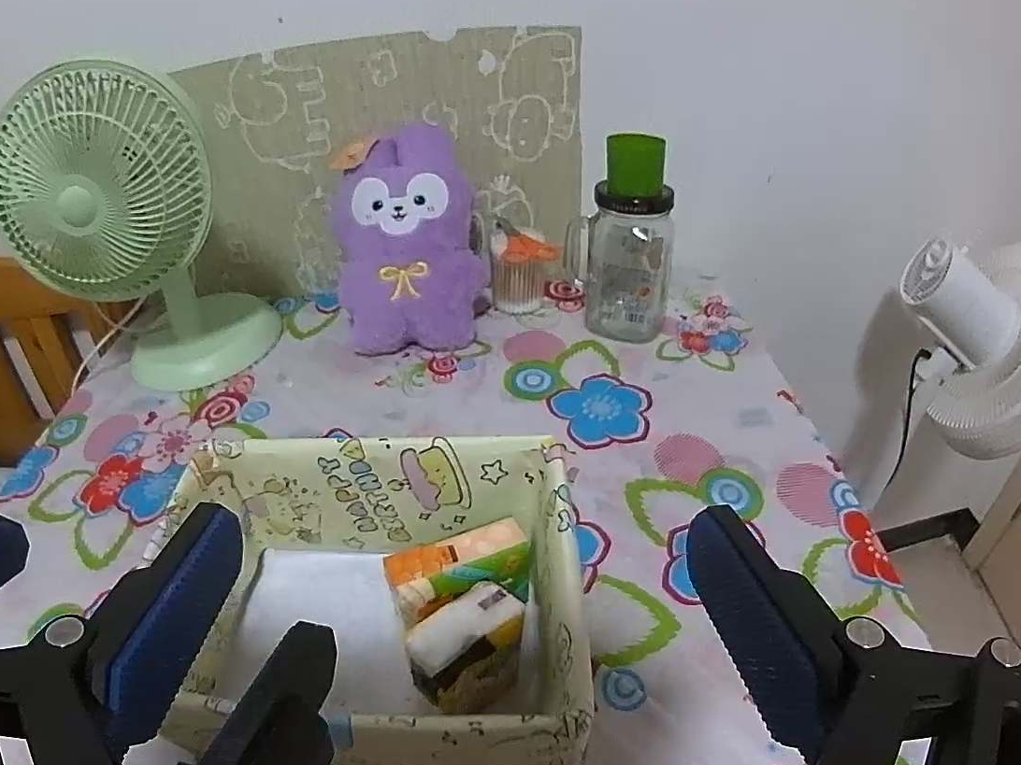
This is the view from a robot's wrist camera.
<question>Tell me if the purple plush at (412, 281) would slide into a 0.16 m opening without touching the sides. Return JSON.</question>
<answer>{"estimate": true}</answer>
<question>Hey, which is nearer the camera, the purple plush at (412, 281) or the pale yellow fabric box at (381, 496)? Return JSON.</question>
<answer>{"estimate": "pale yellow fabric box"}</answer>
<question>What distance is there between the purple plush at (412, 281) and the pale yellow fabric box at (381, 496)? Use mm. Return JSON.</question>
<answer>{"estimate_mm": 252}</answer>
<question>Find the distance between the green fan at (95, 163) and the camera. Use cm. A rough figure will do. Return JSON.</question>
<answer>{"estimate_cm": 35}</answer>
